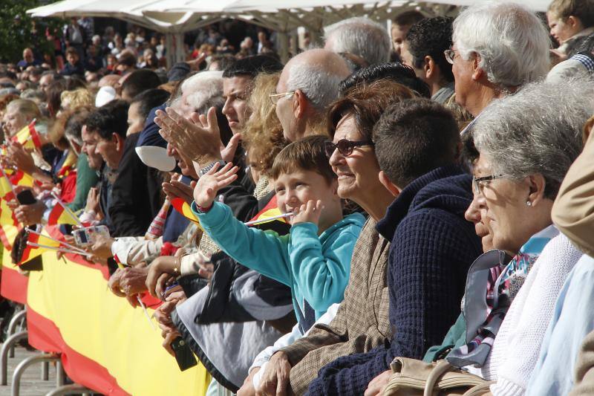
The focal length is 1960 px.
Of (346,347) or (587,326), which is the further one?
(346,347)

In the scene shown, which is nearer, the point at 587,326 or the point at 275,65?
the point at 587,326

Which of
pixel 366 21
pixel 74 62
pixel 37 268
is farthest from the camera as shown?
pixel 74 62

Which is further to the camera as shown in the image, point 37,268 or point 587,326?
point 37,268

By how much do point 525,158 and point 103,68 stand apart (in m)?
40.4

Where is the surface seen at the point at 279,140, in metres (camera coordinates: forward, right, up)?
(8.93, -0.08, 0.26)

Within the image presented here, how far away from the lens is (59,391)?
1191 centimetres

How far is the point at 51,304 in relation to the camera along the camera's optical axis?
1345 cm

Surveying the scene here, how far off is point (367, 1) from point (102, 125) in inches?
485

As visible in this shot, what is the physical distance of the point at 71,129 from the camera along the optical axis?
15148mm

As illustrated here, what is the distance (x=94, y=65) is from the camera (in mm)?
49375

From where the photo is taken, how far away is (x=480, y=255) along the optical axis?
507 centimetres

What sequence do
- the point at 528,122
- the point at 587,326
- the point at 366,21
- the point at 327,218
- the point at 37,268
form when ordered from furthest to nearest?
the point at 37,268 > the point at 366,21 > the point at 327,218 > the point at 528,122 > the point at 587,326

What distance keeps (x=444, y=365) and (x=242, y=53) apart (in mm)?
33361

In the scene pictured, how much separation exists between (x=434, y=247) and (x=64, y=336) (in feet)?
25.5

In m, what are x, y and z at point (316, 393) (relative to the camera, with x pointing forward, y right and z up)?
(5.60, 0.06, -0.56)

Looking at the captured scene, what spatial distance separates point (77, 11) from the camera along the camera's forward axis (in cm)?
3591

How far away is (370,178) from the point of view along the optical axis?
6.49 metres

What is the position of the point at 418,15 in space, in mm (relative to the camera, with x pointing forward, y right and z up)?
(15367, 953, 1433)

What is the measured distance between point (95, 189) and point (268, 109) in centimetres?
530

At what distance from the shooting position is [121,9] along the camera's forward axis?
34.8m

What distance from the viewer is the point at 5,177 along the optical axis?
50.7ft

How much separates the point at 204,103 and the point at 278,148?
6.85 feet
